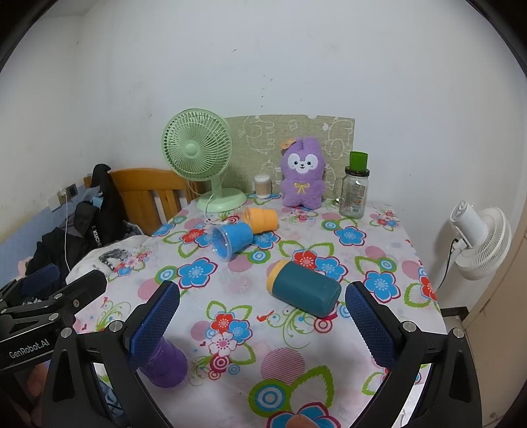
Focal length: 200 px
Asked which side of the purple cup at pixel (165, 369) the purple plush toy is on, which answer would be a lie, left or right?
left
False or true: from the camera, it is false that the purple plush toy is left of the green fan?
true
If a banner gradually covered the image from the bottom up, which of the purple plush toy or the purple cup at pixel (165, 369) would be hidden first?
the purple cup
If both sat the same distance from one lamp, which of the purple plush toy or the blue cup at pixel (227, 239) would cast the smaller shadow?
the blue cup
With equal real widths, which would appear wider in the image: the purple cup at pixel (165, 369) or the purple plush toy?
the purple cup
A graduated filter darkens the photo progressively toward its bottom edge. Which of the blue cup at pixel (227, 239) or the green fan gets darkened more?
the blue cup
